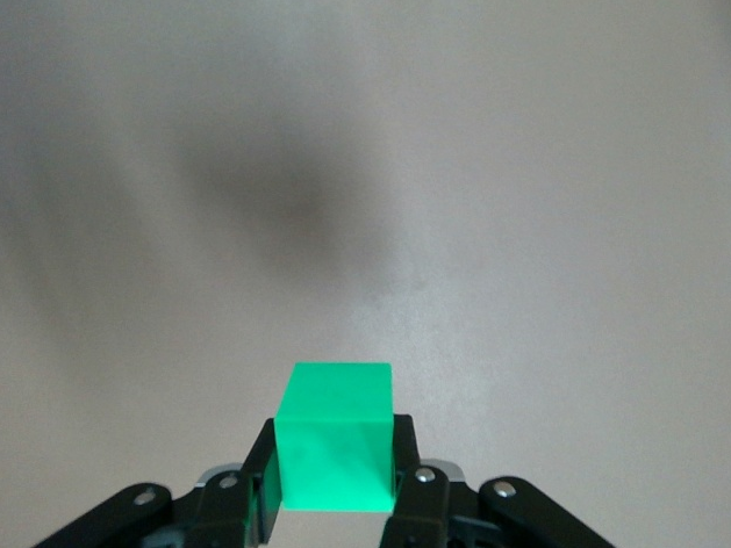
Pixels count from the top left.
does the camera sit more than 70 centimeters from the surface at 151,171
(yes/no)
No.

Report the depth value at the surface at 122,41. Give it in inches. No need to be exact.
12 inches.

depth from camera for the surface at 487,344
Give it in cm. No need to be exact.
33 centimeters.

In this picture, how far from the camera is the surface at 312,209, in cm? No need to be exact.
32 centimeters.

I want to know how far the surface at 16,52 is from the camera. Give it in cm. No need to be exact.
30 centimeters.

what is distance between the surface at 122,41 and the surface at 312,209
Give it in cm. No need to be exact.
17 centimeters.

